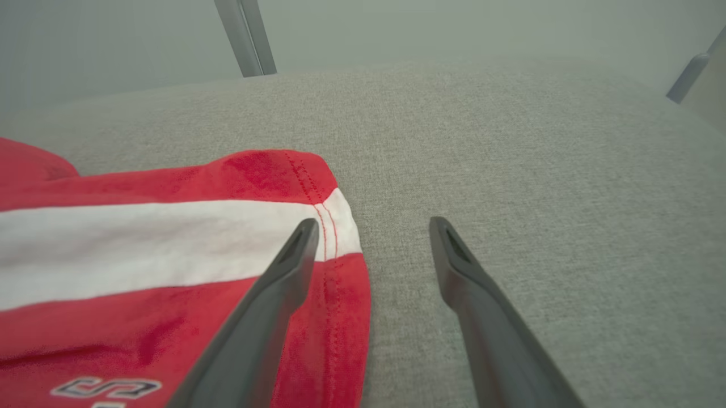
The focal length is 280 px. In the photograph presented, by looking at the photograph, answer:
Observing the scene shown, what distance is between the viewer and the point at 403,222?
140 mm

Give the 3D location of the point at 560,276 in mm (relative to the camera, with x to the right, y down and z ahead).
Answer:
(85, 31, 118)

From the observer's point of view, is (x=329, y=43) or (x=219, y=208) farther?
(x=329, y=43)

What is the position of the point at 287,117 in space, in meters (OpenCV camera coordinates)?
(-0.058, -0.067, 0.217)

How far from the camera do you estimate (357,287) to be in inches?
4.27

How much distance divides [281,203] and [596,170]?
17.9 centimetres

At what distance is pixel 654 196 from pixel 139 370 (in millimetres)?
248

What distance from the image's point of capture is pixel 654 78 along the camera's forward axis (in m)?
0.621

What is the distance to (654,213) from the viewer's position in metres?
0.138

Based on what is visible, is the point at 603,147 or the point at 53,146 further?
the point at 53,146

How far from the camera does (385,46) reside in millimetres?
557

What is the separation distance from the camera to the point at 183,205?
0.403ft

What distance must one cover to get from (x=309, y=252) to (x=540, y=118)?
0.196 metres

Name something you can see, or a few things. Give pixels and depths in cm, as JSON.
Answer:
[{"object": "leg hem", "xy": [332, 227], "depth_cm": 13.0}]

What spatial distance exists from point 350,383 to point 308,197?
0.084 m

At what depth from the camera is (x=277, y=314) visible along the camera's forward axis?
72 millimetres

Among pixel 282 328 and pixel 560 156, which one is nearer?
pixel 282 328

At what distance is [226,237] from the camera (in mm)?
119
